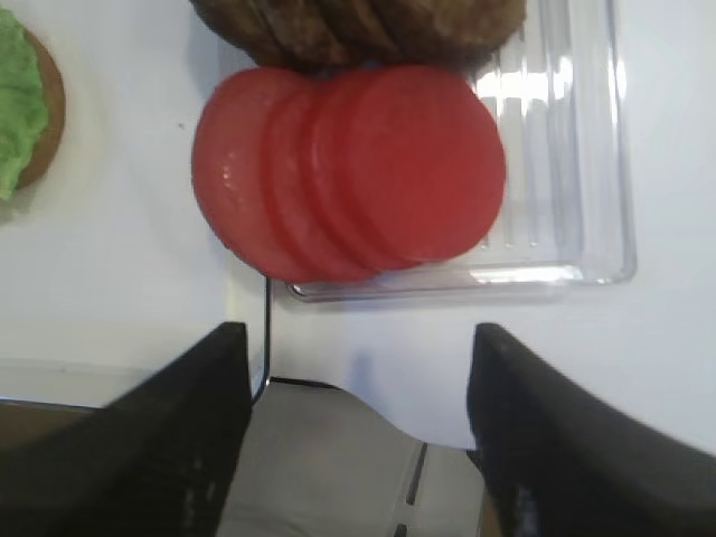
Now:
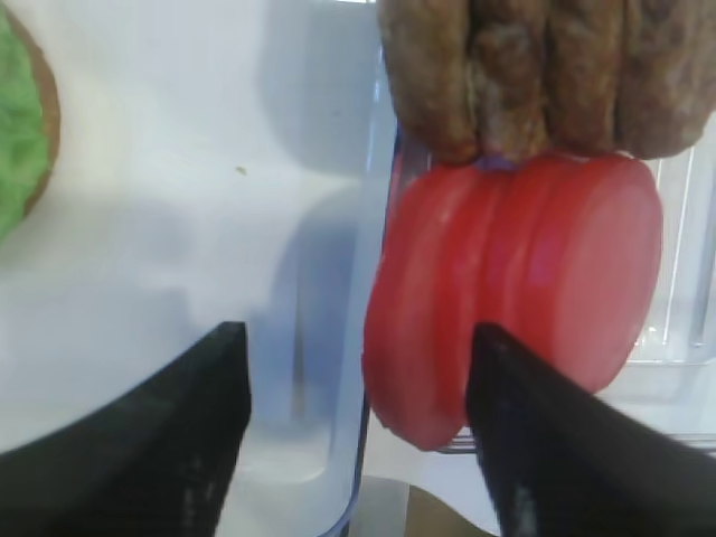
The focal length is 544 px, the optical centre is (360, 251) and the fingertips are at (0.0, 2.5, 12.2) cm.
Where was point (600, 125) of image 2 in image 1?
[360, 21]
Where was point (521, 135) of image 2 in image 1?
[295, 29]
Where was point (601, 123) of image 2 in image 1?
[360, 19]
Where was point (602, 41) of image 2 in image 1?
out of view
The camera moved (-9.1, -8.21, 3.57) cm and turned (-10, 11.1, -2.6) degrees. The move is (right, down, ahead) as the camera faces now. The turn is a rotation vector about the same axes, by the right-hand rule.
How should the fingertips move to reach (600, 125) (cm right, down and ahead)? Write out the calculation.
In image 1: (360, 21)
Lens distortion: small
Without the rotation = (360, 21) rotated by (10, -11.1, 2.6) degrees = (262, -109)
Parallax in x = 262 - 600 = -338 px
Pixels from centre = 262 - 360 = -98 px
Depth = (focal length * move right - pixels from centre * move ahead) / parallax = (544 * (-9.1) - (-98) * 3.57) / (-338) = (-4950.4 - (-349.86)) / (-338) = -4600.54 / (-338) = 13.6 cm
Right of the camera = (x - centre x) * depth / focal length = (600 - 360) * 13.6 / 544 = 6.0 cm
Down from the camera = (y - centre y) * depth / focal length = (125 - 251) * 13.6 / 544 = -3.1 cm
Offset = (right, down, depth) - fingertips = (6.0, -3.1, 13.6) - (0.0, 2.5, 12.2) = (6.0, -5.6, 1.4) cm
Between the fingers? no
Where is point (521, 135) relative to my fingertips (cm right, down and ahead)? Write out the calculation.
In image 1: (295, 29)
Lens distortion: small
Without the rotation = (295, 29) rotated by (10, -11.1, 2.6) degrees = (186, -111)
Parallax in x = 186 - 521 = -335 px
Pixels from centre = 186 - 360 = -174 px
Depth = (focal length * move right - pixels from centre * move ahead) / parallax = (544 * (-9.1) - (-174) * 3.57) / (-335) = (-4950.4 - (-621.18)) / (-335) = -4329.22 / (-335) = 12.9 cm
Right of the camera = (x - centre x) * depth / focal length = (521 - 360) * 12.9 / 544 = 3.8 cm
Down from the camera = (y - centre y) * depth / focal length = (135 - 251) * 12.9 / 544 = -2.8 cm
Offset = (right, down, depth) - fingertips = (3.8, -2.8, 12.9) - (0.0, 2.5, 12.2) = (3.8, -5.3, 0.7) cm
Between the fingers? no
